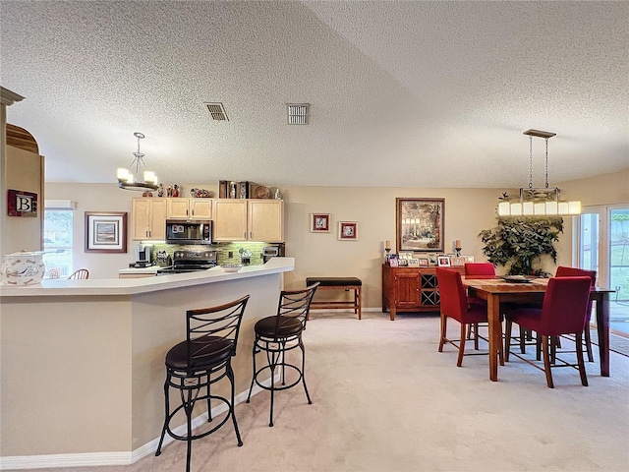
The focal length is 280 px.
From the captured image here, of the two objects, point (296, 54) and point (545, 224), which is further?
point (545, 224)

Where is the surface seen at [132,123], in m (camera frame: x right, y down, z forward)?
(-2.31, -1.43, 3.58)

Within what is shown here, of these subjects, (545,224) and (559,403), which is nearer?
(559,403)

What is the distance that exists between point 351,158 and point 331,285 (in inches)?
85.3

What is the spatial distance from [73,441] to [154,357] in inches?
26.4

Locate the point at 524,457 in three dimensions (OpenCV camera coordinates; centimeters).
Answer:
(137, 145, 185)

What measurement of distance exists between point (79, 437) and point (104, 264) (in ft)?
14.5

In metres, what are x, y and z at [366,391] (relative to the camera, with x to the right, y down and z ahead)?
(0.48, 1.44, 2.62)

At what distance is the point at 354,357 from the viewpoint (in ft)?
11.1

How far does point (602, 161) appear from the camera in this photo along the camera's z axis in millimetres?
4172

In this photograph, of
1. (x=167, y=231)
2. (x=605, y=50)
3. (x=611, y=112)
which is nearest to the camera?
(x=605, y=50)

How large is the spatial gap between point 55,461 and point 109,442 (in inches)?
13.1

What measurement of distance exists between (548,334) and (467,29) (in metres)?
2.79

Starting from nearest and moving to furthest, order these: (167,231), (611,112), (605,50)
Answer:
(605,50) < (611,112) < (167,231)

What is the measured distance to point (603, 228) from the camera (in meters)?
4.52

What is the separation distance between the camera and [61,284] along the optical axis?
181 centimetres

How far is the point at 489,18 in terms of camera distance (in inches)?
82.0

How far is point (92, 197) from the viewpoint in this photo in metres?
5.37

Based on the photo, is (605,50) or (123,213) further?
(123,213)

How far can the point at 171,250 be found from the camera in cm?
534

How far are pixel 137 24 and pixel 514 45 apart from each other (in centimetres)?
305

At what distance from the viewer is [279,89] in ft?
9.78

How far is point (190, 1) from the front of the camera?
2.10 metres
